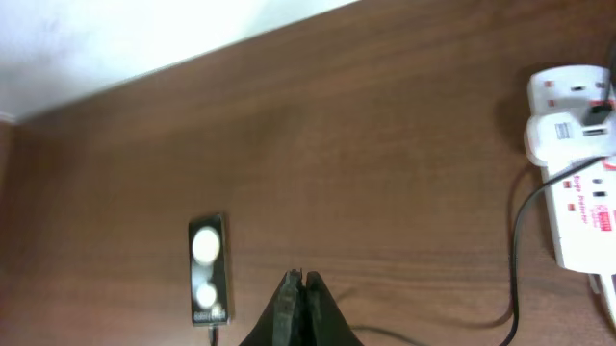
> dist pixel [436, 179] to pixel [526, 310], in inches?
Straight line: 6 inches.
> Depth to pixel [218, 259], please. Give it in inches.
It's about 19 inches away.
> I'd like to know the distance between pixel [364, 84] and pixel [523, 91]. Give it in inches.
Looks like 8 inches.
